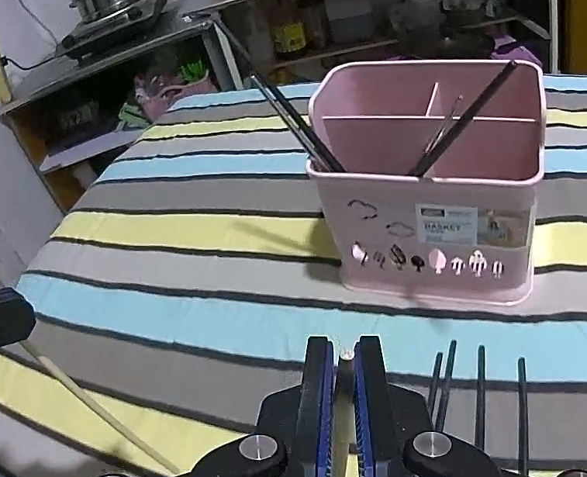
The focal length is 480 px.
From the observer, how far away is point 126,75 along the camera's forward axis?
4.614ft

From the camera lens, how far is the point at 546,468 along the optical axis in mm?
220

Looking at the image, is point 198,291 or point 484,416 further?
point 198,291

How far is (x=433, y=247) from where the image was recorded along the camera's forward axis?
30.5 cm

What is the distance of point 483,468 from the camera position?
0.07 m

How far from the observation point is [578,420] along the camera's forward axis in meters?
0.23

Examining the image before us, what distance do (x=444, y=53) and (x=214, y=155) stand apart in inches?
42.66

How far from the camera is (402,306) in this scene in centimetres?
33.3

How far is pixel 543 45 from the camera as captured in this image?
133.3 cm

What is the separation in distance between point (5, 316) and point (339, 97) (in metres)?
0.26

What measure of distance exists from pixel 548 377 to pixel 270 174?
13.27 inches

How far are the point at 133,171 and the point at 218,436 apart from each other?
391 mm

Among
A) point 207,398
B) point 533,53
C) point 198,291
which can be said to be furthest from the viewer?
point 533,53

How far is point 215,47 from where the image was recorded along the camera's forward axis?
1.25m

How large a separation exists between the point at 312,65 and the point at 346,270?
4.791ft

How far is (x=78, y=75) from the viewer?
48.35 inches

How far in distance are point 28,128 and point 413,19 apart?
4.446 ft

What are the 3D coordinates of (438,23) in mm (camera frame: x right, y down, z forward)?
(484, -737, 1462)

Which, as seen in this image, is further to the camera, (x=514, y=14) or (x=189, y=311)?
(x=514, y=14)

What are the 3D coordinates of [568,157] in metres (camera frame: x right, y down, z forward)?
(0.258, -0.076, 0.392)

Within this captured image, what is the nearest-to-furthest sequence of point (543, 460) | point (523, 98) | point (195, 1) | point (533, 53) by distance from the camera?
1. point (543, 460)
2. point (523, 98)
3. point (195, 1)
4. point (533, 53)

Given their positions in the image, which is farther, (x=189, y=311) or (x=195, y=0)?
(x=195, y=0)

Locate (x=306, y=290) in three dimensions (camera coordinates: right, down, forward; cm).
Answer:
(1.0, 4.1, 37.3)
